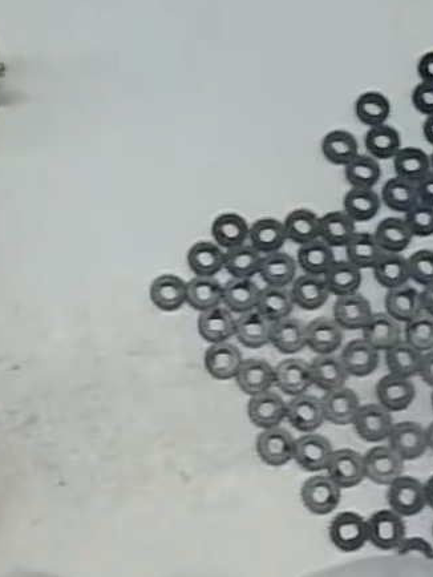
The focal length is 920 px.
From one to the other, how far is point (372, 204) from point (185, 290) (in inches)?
2.43

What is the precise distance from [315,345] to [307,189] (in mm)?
48

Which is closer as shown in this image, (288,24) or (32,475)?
(32,475)

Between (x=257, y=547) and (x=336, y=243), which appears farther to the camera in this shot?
(x=336, y=243)

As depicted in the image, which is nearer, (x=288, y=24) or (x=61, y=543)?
(x=61, y=543)

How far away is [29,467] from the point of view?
0.251 meters

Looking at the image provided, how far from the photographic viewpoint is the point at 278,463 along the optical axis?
0.254 metres

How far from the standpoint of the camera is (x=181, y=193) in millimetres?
278

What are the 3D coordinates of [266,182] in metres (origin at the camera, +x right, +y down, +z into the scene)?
(0.015, -0.031, 0.279)

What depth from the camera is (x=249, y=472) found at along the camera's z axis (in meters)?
0.253

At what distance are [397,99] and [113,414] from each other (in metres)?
0.129

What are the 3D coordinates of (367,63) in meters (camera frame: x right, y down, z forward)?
(0.046, -0.069, 0.290)

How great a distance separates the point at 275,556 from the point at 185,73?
5.81 inches

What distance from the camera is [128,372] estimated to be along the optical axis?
26.2 cm

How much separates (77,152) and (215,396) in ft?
0.283

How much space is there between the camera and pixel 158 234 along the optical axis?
27.3cm

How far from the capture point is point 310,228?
0.901ft

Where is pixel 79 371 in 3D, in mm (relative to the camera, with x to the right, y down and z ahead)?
(-40, 24, 261)

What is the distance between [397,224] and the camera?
27.6cm

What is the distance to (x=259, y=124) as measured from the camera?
284 mm

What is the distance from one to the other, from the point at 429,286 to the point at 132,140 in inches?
3.90
